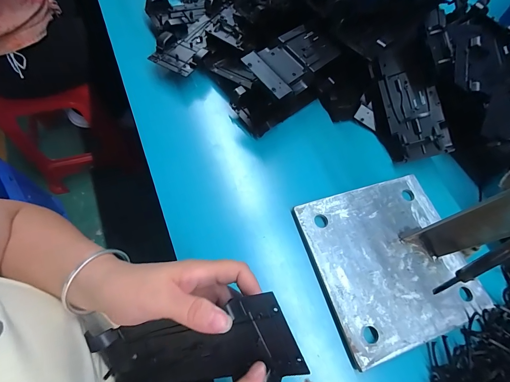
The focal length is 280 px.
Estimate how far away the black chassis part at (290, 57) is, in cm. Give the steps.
Edges: (268, 89), (323, 36)
True size ≈ 10.1 cm
Size in the image = sqrt((323 - 268)^2 + (89 - 36)^2) = 76 px
Distance = focal length * true size / size in the image = 280 * 10.1 / 76 = 37.2 cm
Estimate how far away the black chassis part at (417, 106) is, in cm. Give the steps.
Edges: (388, 55), (419, 159)
True size ≈ 15.8 cm
Size in the image = sqrt((419 - 388)^2 + (159 - 55)^2) = 109 px
Distance = focal length * true size / size in the image = 280 * 15.8 / 109 = 40.6 cm
